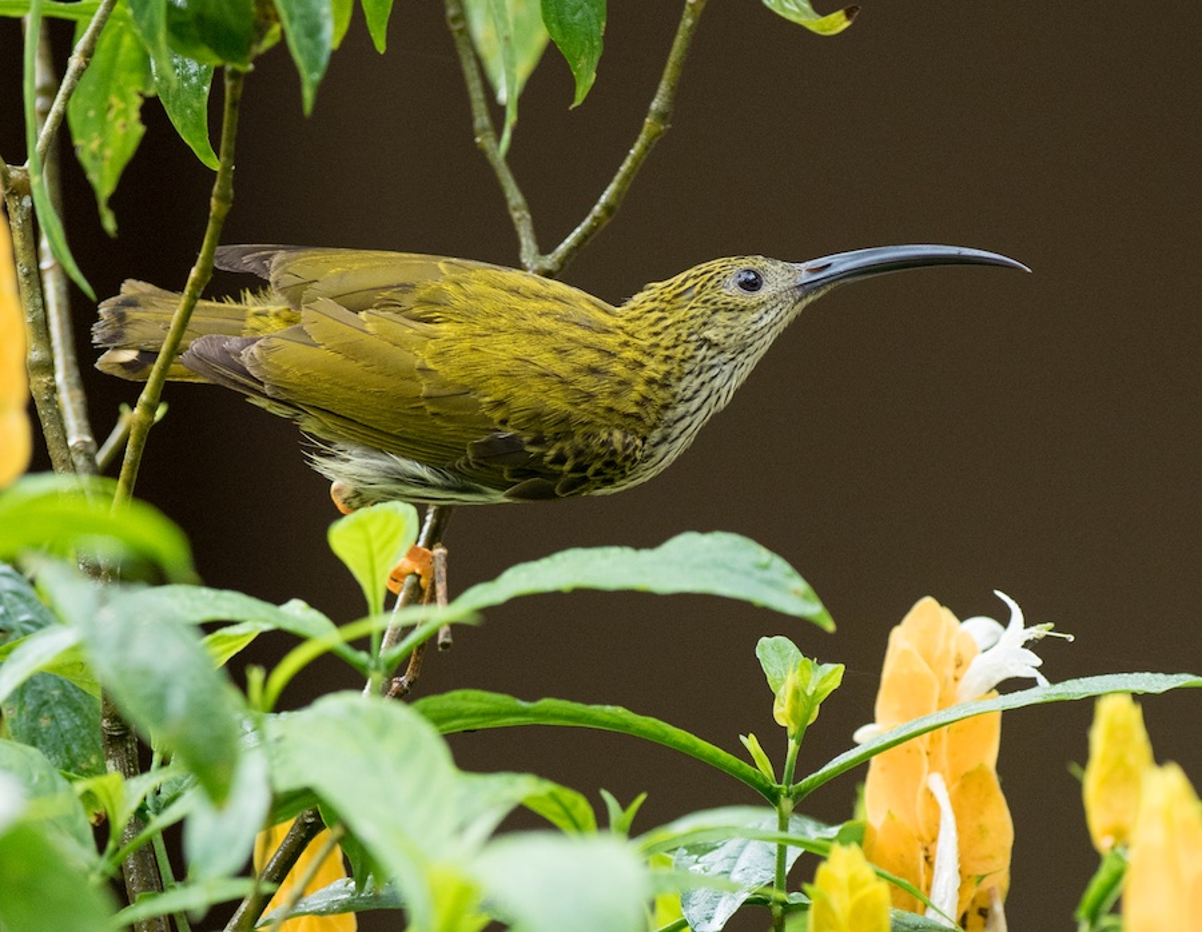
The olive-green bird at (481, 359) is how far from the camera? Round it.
approx. 40 cm

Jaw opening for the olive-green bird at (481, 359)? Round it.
approx. 4 cm

